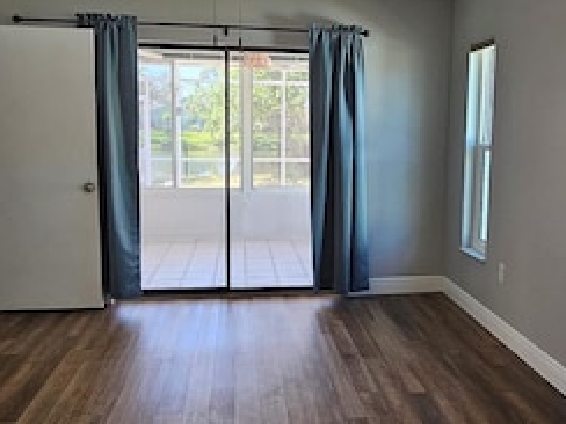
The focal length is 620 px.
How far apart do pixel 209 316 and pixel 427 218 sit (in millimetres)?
1899

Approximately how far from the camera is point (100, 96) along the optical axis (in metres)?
4.52

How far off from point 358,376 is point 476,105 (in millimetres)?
2268

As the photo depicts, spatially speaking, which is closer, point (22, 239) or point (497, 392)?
point (497, 392)

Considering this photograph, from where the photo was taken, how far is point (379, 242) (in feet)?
16.3

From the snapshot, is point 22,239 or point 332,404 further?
point 22,239

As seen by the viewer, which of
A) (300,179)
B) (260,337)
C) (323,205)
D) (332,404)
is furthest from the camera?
(300,179)

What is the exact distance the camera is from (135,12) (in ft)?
15.0

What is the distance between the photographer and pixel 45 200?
453 cm

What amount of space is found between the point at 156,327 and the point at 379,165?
2068 mm

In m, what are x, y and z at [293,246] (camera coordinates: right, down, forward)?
(0.15, 0.39, 6.97)

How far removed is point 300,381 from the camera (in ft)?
10.8

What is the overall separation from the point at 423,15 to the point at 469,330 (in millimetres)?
2426

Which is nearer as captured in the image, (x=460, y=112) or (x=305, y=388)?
(x=305, y=388)

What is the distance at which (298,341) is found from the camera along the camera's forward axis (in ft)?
12.8

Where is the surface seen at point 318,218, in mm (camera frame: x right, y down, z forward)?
(302, 54, 4819)

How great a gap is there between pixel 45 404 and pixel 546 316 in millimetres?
2608

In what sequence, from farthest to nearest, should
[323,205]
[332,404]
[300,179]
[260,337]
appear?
[300,179] → [323,205] → [260,337] → [332,404]

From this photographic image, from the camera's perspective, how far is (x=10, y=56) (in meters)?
4.35

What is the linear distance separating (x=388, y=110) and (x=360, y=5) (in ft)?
2.68

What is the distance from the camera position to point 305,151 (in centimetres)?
732

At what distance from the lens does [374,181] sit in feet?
16.0

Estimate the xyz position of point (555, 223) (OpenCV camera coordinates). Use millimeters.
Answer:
(1469, 62, 3185)
